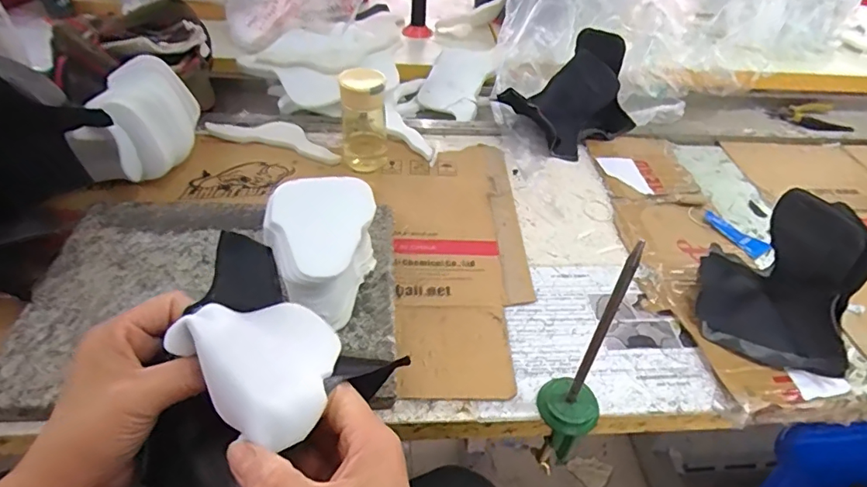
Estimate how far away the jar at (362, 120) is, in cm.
78.1
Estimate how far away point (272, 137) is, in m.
0.84
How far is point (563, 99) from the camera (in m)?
0.80
